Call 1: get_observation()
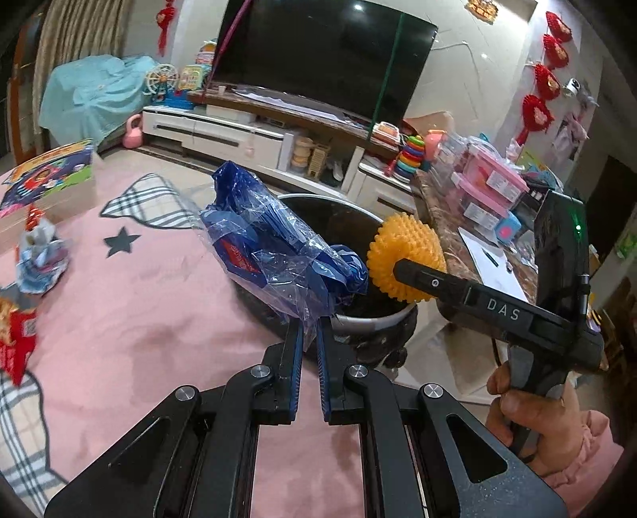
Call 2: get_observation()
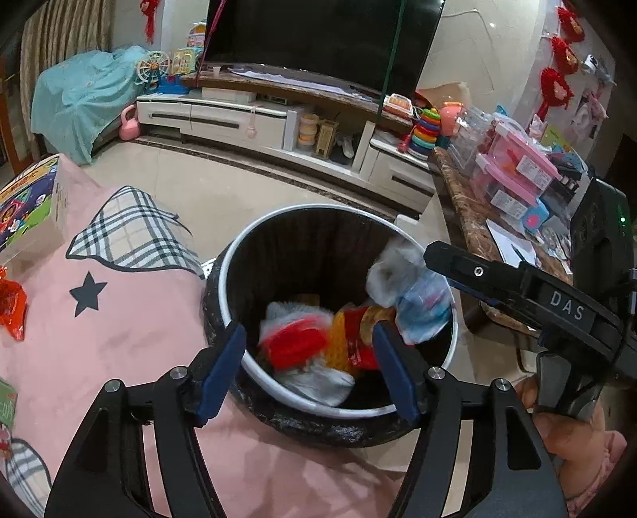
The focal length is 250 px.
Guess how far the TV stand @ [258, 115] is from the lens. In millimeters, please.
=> 1028
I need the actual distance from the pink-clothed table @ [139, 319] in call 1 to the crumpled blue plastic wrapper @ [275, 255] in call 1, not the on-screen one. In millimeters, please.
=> 143
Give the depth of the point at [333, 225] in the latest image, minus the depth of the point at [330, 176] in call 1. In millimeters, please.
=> -1045
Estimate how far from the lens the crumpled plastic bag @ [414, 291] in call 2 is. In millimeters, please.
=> 186
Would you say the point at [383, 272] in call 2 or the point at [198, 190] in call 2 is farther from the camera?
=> point at [198, 190] in call 2
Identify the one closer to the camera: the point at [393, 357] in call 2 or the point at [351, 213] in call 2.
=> point at [393, 357] in call 2
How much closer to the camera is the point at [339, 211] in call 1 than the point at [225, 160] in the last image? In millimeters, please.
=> 874
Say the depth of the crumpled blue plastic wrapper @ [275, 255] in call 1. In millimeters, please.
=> 115
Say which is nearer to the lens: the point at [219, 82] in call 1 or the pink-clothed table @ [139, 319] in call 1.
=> pink-clothed table @ [139, 319] in call 1
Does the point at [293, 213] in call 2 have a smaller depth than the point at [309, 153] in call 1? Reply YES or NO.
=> YES
